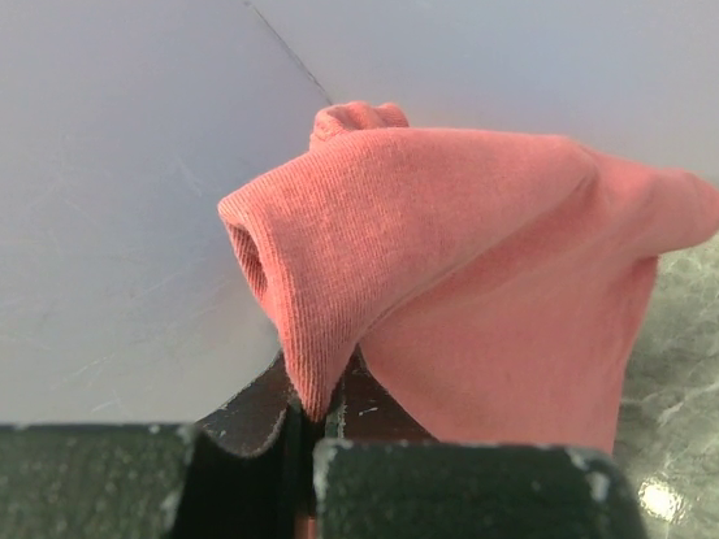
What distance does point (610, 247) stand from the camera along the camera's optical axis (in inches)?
8.66

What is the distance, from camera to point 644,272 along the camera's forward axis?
0.269m

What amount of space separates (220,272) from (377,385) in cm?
42.3

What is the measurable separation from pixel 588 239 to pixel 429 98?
297 millimetres

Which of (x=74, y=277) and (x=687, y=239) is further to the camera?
(x=74, y=277)

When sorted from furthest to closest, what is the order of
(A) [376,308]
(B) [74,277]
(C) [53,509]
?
(B) [74,277], (A) [376,308], (C) [53,509]

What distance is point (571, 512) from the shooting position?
0.030 meters

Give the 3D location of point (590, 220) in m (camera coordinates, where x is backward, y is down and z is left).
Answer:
(-0.191, -0.018, -0.086)

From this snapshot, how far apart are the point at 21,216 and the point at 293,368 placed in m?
0.352

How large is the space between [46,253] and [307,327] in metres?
0.361

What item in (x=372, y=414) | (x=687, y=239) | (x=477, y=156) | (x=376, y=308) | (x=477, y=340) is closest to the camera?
(x=372, y=414)

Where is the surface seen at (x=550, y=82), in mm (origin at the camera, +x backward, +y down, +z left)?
(-361, -131, -134)

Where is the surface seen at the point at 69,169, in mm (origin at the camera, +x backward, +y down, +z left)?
(-373, -75, 216)

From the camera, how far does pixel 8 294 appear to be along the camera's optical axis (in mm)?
361

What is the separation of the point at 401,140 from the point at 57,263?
0.356 metres

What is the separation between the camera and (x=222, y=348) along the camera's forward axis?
0.524 meters

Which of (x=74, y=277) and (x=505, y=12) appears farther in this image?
(x=74, y=277)

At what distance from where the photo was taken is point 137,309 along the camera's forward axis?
440 millimetres

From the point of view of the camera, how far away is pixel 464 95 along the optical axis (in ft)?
1.398

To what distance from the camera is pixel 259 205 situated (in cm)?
9.6

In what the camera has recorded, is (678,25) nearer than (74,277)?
Yes

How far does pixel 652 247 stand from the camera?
0.256 meters

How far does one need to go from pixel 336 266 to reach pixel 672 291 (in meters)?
0.392
